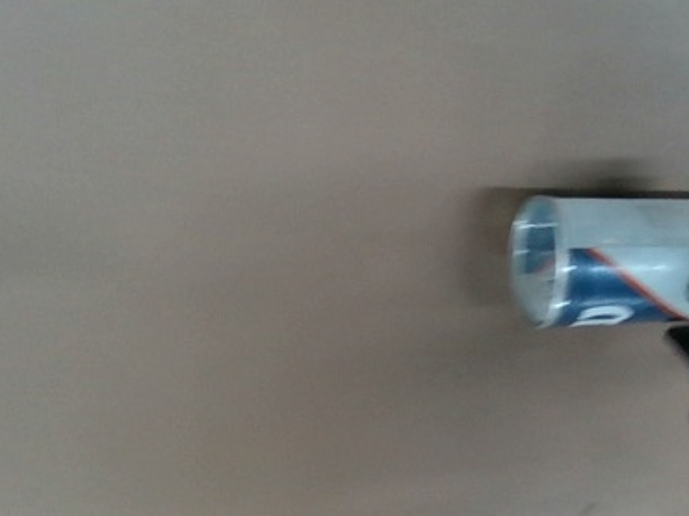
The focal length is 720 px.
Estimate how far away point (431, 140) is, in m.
0.409
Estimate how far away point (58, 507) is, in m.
0.469
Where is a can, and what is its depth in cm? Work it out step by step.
Location: (595, 262)
Opposite edges: (638, 199), (638, 322)
Apparent size = 322 - 199 = 123 px
Physical size: about 6.8 cm
Distance = focal length * physical size / apparent size = 720 * 6.8 / 123 = 39.8 cm
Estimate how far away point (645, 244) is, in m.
0.381
